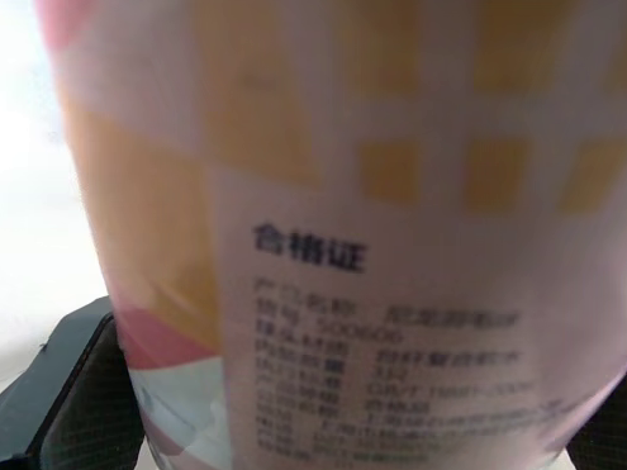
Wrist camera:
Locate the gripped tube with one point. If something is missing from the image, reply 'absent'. (361, 203)
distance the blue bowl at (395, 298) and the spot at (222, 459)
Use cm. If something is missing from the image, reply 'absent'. absent
